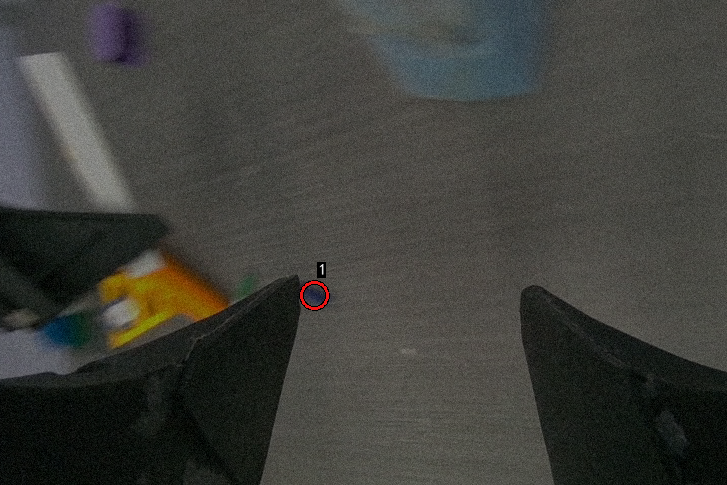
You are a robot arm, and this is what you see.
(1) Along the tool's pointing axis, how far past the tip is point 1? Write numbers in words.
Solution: fourteen centimetres
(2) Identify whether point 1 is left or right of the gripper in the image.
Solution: left
